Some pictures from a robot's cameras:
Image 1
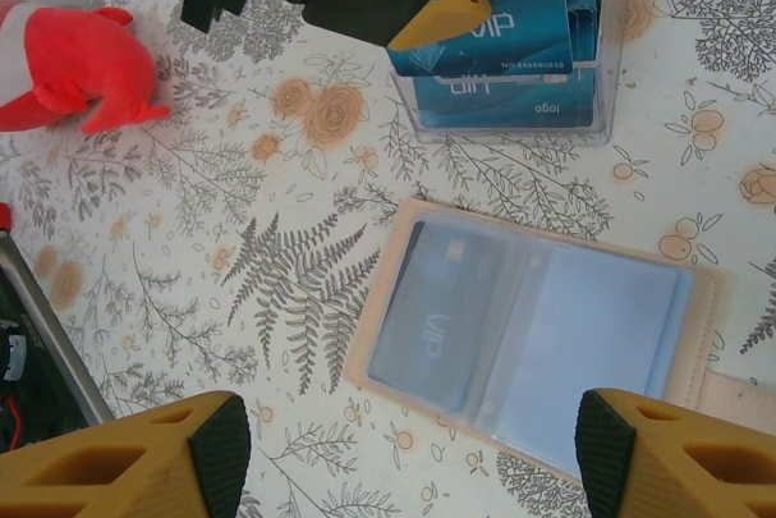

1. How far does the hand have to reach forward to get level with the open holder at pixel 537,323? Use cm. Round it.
12
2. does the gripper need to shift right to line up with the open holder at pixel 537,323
yes
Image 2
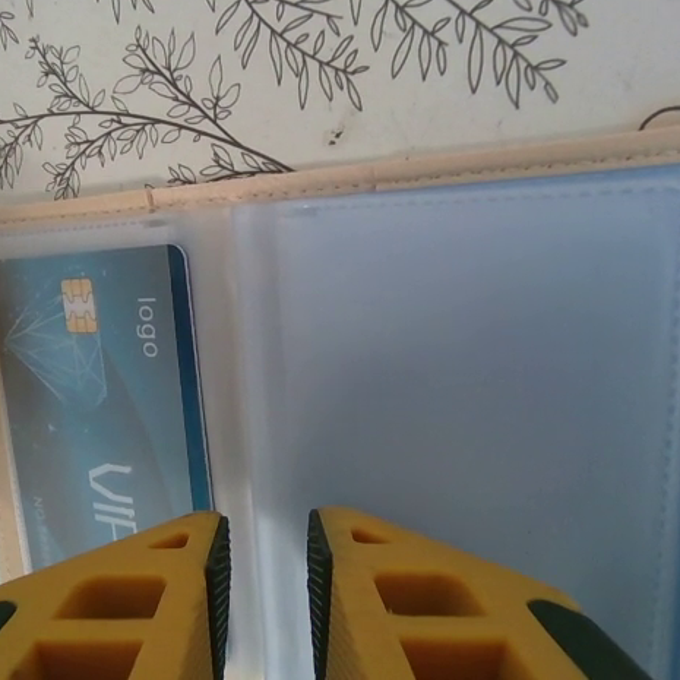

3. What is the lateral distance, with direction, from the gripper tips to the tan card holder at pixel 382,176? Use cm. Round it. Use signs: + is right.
2
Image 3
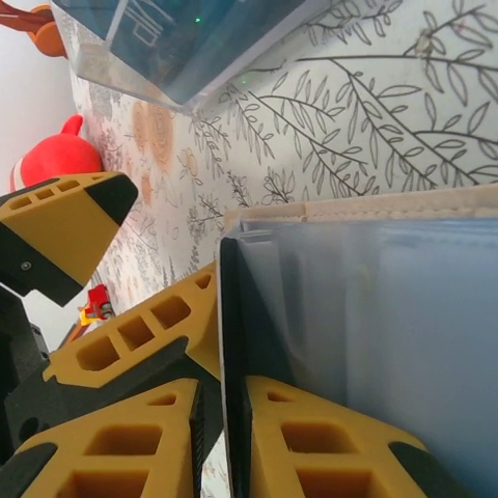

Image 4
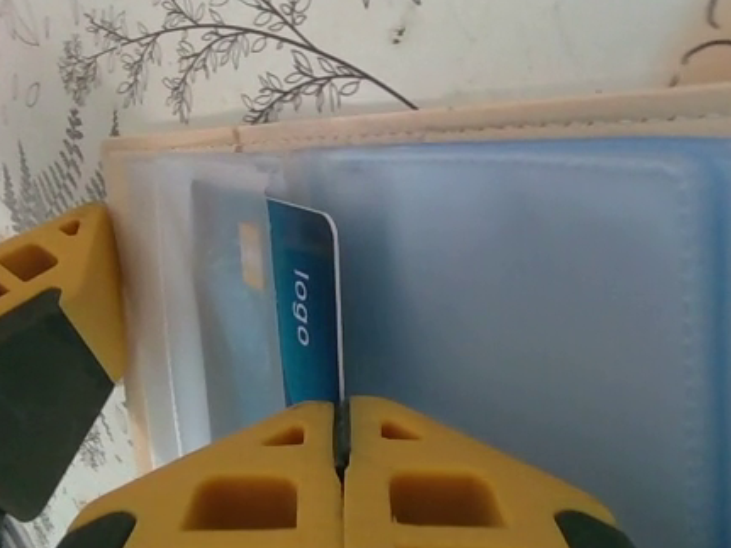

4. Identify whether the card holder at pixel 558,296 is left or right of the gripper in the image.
right
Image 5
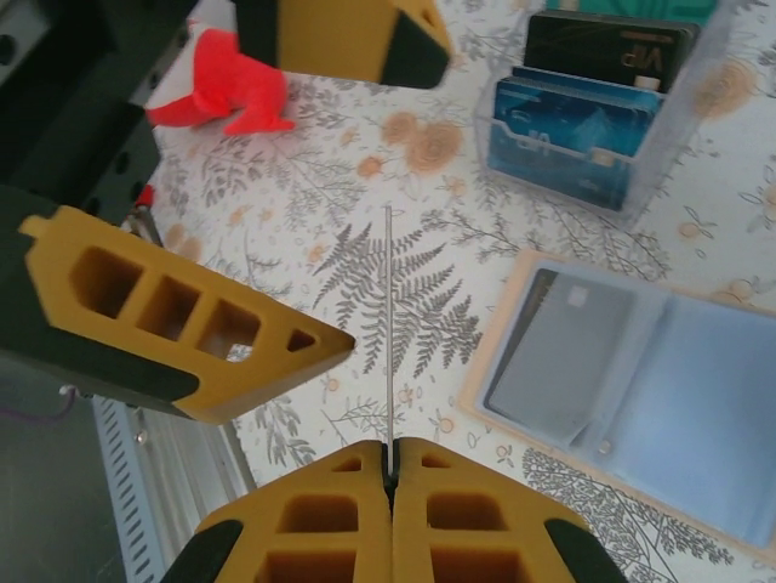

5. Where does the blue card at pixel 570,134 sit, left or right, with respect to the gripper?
right
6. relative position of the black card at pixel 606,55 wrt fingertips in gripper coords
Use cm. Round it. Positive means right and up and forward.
(11, 7, 21)
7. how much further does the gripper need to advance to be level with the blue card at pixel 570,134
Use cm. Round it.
21
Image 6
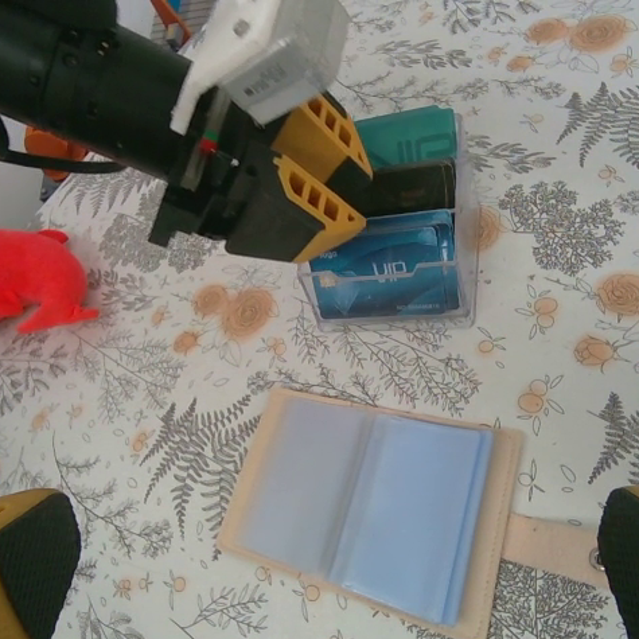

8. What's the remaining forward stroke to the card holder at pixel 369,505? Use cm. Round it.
15
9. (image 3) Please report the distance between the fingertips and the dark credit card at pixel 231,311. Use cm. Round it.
3
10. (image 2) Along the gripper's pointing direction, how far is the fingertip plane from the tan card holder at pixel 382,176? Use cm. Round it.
2
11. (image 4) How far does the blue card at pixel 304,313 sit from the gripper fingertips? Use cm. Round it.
2
